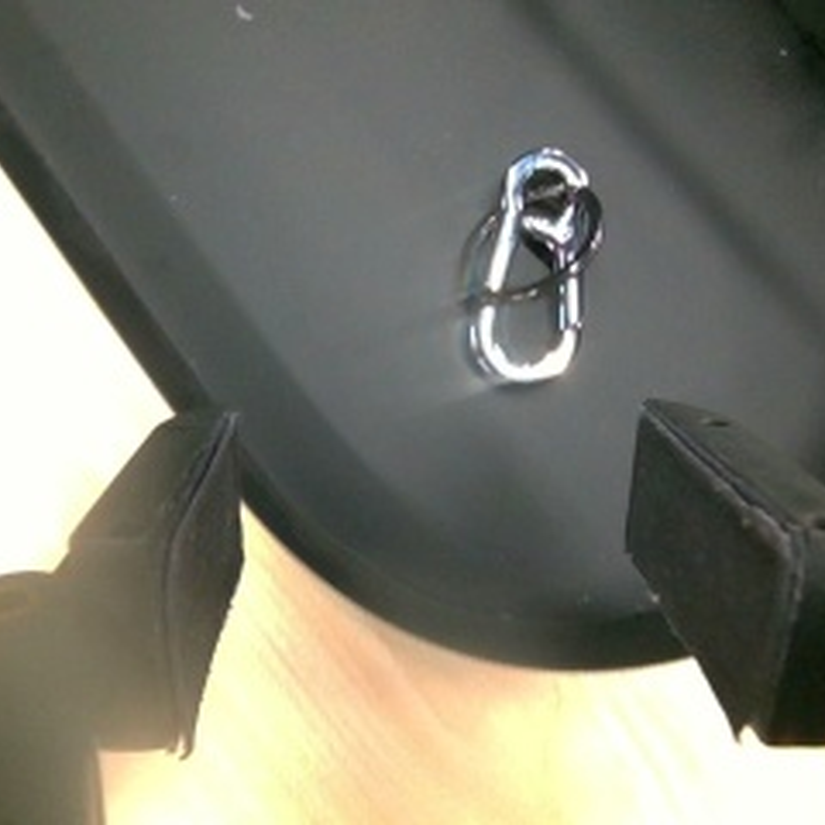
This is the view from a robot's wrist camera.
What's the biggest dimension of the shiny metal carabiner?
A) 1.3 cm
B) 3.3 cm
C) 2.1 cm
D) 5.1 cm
D) 5.1 cm
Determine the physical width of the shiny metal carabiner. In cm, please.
2.4 cm
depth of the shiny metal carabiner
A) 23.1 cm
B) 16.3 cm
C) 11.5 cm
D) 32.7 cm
B) 16.3 cm
